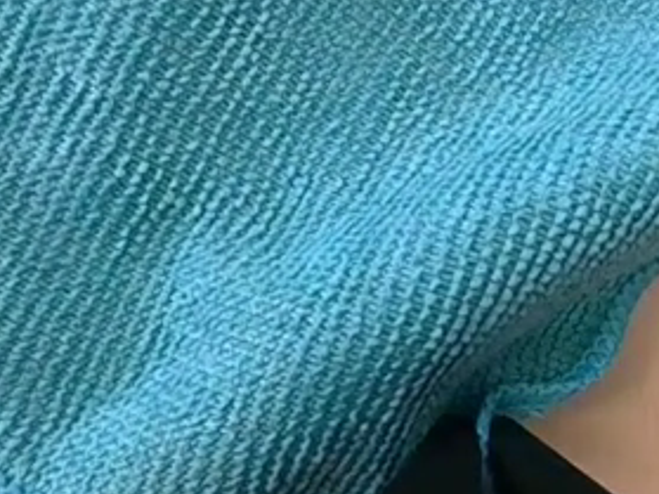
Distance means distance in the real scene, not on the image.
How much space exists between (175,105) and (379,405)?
0.148ft

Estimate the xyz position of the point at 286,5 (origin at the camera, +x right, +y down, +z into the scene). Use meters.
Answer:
(-0.005, -0.030, 0.100)

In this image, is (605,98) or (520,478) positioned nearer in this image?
(520,478)

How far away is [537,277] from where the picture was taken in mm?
95

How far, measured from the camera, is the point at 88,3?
0.095 m

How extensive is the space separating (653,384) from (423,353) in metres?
0.039

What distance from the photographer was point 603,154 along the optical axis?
0.316 feet

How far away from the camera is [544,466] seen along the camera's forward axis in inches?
3.22

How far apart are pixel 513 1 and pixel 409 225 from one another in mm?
35

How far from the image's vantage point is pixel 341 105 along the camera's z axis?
0.103m

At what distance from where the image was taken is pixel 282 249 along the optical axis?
3.95 inches

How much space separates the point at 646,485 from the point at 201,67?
8.7 centimetres

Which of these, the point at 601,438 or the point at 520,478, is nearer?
the point at 520,478

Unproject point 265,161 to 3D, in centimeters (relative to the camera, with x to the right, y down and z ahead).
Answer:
(-0.8, -1.1, 10.2)

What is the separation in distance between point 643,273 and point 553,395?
0.022 metres

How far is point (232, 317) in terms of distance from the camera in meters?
0.099

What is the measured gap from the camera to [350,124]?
0.103 m

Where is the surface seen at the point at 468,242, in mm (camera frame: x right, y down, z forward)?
(17, -1, 94)

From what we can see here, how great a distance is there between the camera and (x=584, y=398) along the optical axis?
0.107 m
